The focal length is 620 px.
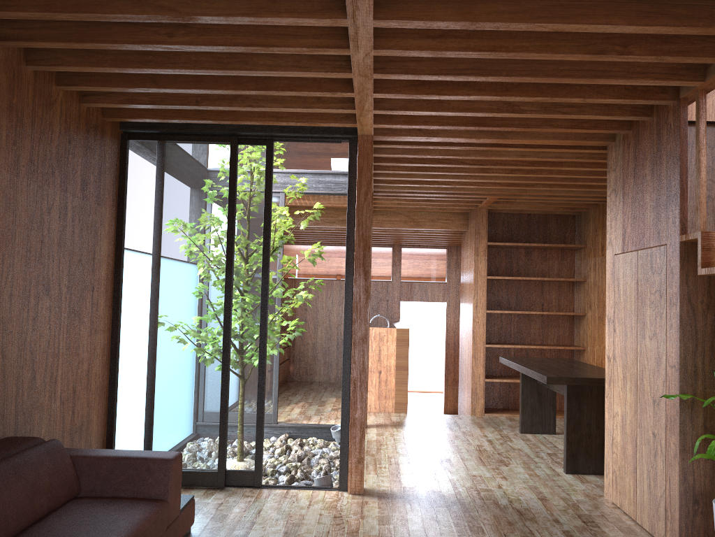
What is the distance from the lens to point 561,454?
512 cm

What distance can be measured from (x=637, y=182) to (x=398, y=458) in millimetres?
2690

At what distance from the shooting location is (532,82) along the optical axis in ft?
10.5

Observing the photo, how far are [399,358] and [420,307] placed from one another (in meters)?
4.77

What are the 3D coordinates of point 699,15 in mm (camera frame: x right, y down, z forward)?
(1268, -979, 2368)

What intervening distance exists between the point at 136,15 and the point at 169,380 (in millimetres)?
2361

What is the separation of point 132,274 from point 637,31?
3194mm

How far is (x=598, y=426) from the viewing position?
14.9 feet

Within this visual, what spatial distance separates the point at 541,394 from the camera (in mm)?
5934

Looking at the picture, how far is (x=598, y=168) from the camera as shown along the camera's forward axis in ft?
15.7

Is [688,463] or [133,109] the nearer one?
[688,463]

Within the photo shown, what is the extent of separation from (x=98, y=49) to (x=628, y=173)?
3.03 metres

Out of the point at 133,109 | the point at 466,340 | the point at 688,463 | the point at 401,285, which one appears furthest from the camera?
the point at 401,285

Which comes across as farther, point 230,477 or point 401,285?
point 401,285

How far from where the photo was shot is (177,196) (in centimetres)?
405

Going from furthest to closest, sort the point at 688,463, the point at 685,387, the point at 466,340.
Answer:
the point at 466,340 > the point at 685,387 > the point at 688,463

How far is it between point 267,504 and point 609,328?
94.9 inches

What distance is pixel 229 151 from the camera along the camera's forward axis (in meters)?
4.06

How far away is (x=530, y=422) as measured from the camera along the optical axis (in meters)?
5.92

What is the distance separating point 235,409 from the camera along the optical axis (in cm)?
403

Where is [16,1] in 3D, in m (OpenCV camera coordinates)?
(-1.36, -1.05, 2.39)

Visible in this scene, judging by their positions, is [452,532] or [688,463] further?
[452,532]

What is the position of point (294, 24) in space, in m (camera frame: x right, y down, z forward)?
(-0.29, -0.97, 2.44)
